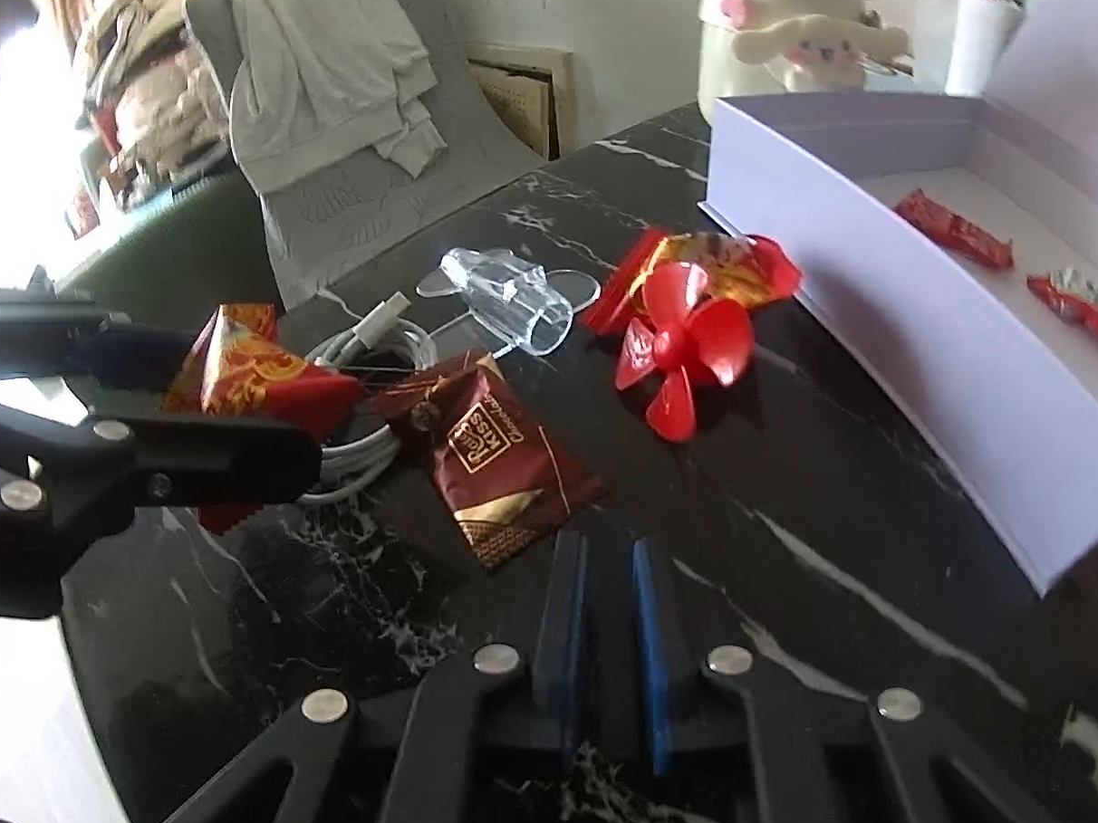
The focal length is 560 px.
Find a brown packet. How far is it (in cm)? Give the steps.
Location: (506, 482)
Endpoints: (434, 483), (530, 416)
Apparent size = sqrt((530 - 434)**2 + (483 - 416)**2) = 117 px
Actual size ~ 3.5 cm
Depth = focal length * actual size / apparent size = 560 * 3.5 / 117 = 16.8 cm
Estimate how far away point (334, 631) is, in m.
0.133
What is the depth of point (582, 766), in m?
0.111
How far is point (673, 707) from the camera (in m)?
0.072
